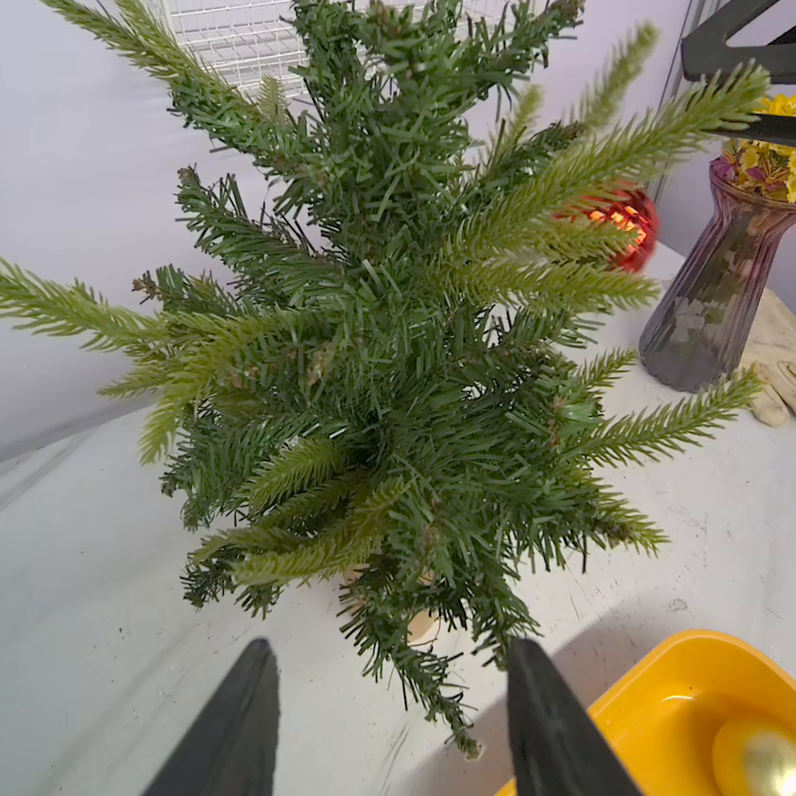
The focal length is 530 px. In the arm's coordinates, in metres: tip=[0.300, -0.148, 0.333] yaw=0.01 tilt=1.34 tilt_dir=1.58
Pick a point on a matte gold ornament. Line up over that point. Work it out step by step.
Matte gold ornament: pixel (770, 779)
Spot straight below the gripper: below the image
Gap right in the image ≈ 0.213 m
Gap up in the image ≈ 0.051 m
Image right, in the arm's axes = (cos(yaw), sin(yaw)) = (cos(0.01), sin(0.01)) = (1.000, 0.010)
Image up, in the arm's axes = (-sin(yaw), cos(yaw)) = (-0.010, 1.000)
Move = gap right × image right + gap up × image up = 0.213 × (1.000, 0.010) + 0.051 × (-0.010, 1.000) = (0.212, 0.053) m
Target = tip + move = (0.300, -0.148) + (0.212, 0.053) = (0.512, -0.095) m
Length of the move = √(0.212² + 0.053²) = 0.219 m
Lined up before moving (within 0.02 m)? 0.219 ≥ 0.02, so no
